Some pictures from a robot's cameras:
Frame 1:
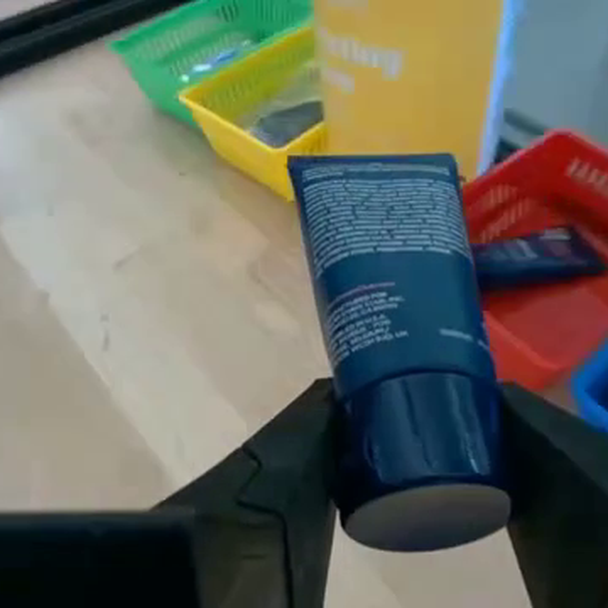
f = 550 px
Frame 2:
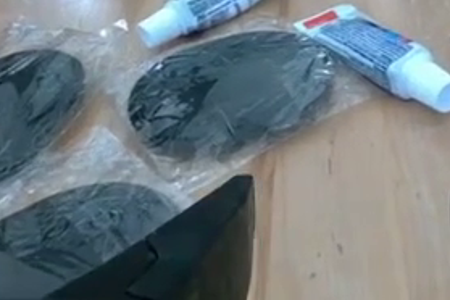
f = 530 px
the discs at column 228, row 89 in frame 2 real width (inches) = 3.9
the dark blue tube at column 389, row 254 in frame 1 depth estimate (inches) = 3.7
